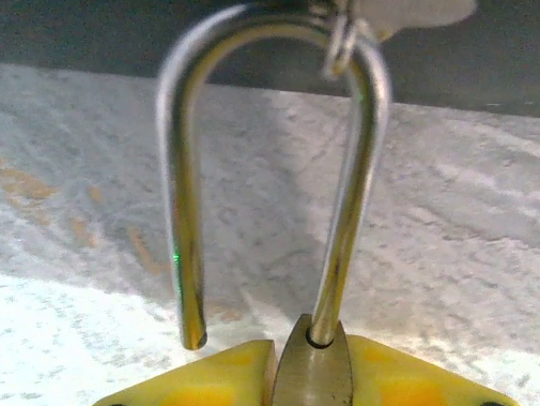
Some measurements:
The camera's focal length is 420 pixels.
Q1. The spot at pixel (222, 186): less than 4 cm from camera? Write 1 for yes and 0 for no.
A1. 0

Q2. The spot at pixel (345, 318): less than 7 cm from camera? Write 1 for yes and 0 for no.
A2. 0

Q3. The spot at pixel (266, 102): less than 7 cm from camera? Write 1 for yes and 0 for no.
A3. 0

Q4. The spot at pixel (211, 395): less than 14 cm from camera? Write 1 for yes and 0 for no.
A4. 1

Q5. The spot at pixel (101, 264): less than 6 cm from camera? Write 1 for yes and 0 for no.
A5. 0

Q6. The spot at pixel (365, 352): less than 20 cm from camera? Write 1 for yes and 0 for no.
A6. 1

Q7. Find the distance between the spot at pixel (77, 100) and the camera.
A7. 10.2 cm.

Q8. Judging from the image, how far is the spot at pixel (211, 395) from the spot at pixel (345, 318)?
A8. 3.6 cm.

